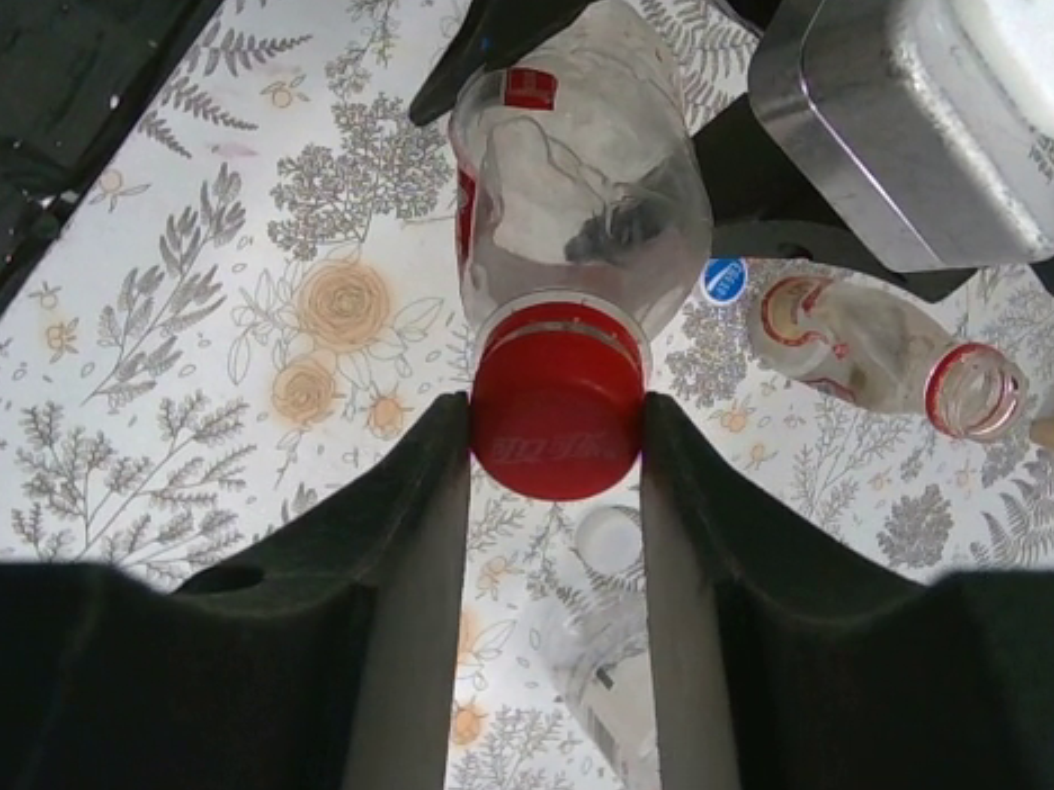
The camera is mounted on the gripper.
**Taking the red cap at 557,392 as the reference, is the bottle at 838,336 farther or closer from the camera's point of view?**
farther

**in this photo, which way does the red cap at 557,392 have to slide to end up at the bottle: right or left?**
right

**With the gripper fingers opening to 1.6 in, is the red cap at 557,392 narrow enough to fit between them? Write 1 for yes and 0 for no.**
1

